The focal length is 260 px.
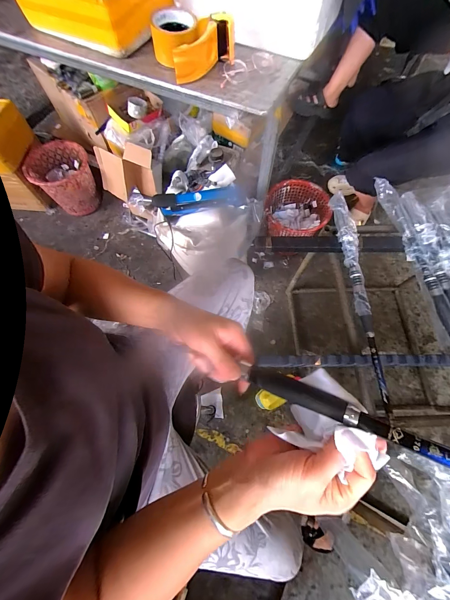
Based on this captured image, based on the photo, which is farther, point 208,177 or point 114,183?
point 114,183

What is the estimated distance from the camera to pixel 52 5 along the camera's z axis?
1.661ft

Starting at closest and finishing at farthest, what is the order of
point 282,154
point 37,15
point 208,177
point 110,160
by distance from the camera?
point 37,15 < point 208,177 < point 110,160 < point 282,154

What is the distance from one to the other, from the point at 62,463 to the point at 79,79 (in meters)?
1.457

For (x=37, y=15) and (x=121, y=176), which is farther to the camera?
(x=121, y=176)

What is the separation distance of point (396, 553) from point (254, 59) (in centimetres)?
94.8

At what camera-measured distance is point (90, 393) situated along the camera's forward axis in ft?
0.827

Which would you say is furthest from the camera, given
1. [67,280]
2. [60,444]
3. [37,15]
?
[37,15]

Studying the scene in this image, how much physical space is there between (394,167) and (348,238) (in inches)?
19.41

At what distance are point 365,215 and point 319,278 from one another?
15.67 inches

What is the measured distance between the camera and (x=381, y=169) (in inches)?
36.88

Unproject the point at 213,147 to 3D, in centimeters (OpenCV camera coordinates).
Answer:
(-5.2, -69.2, 116.0)

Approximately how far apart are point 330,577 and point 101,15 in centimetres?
158.3

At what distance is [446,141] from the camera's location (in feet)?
2.667

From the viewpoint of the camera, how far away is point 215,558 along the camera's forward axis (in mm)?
445

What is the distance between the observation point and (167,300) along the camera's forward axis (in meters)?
0.343

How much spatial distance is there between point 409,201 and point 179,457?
2.858ft

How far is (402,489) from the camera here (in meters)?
0.485

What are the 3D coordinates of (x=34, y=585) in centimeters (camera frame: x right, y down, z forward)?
(-13.1, 19.6, 17.6)

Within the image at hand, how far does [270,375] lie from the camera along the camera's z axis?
0.283 metres

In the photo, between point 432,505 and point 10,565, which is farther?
point 432,505

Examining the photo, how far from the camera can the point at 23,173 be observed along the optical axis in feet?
3.709

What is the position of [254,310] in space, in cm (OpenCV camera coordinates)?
(13.8, 4.7, 118.7)
